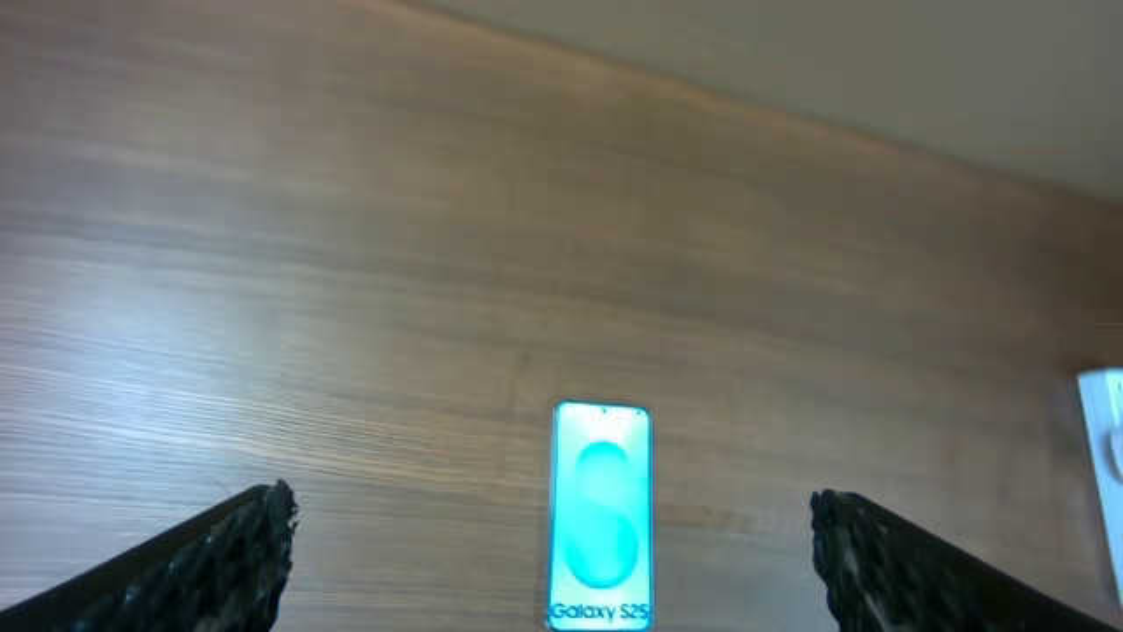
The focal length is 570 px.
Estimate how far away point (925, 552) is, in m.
0.074
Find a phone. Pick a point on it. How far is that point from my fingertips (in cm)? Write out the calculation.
Where the fingertips would meet: pixel (557, 518), depth ≈ 9.5 cm
Phone: pixel (602, 538), depth ≈ 37.5 cm
Forward = object depth − fingertip depth = 37.5 − 9.5 = 28.0 cm
Right of the fingertips ≈ 2.7 cm
Down from the fingertips ≈ 11.2 cm
Straight-line distance = √(forward² + right² + down²) = √(28.0² + 2.7² + 11.2²) = 30.3 cm
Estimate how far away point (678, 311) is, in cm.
44.9
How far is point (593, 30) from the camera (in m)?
0.489
